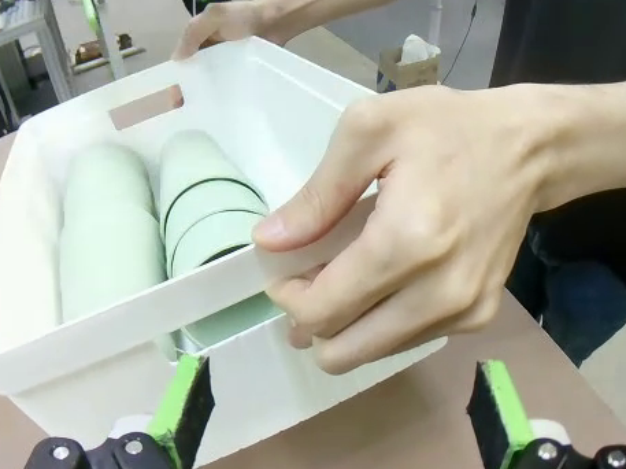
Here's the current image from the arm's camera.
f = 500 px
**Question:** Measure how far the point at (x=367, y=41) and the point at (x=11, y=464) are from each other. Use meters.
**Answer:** ~2.954 meters.

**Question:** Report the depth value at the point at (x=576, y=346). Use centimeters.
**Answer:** ~69.3 centimeters.

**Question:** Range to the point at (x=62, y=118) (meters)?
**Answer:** ~0.439 meters.

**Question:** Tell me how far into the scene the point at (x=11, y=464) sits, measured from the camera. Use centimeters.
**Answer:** ~41.2 centimeters.

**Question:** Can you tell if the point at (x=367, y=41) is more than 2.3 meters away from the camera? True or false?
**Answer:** True.

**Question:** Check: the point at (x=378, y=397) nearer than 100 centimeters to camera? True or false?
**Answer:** True.

